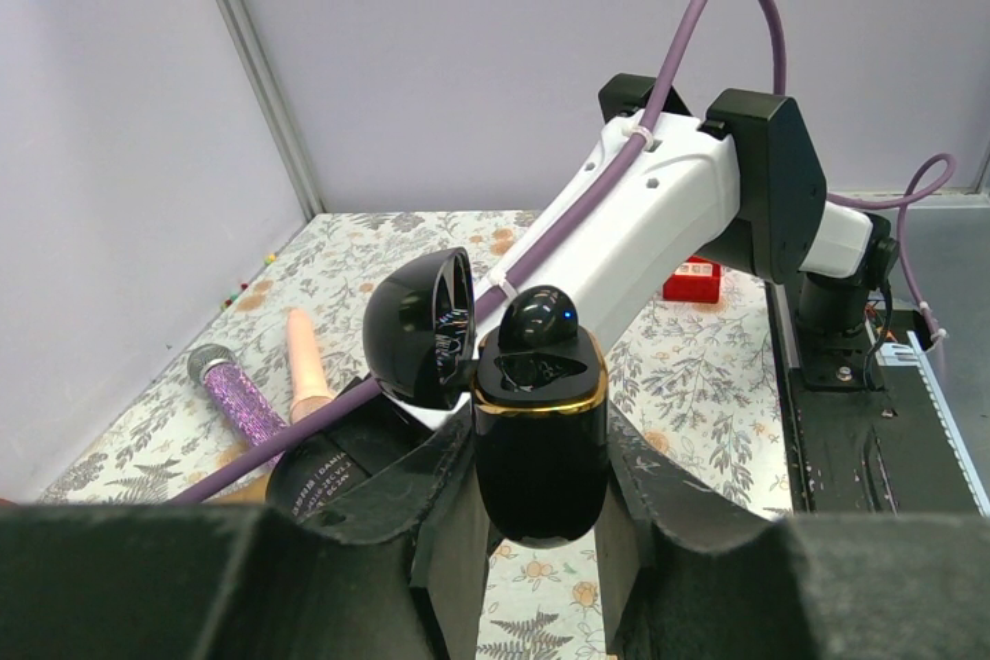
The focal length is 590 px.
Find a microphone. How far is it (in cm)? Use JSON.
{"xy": [216, 371], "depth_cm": 63.1}
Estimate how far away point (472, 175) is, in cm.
93.7
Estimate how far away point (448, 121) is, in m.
0.889
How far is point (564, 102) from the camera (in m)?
0.841
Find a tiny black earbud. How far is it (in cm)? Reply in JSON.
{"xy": [539, 322], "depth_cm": 10.5}
